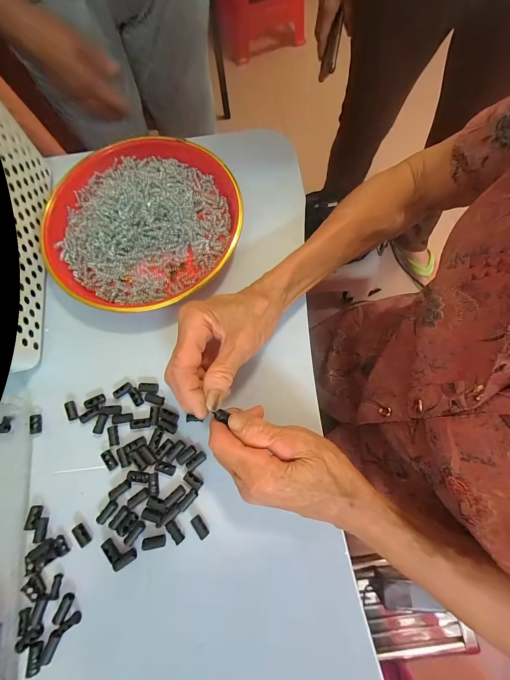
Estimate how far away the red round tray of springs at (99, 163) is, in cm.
30.8
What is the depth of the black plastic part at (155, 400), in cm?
26.8
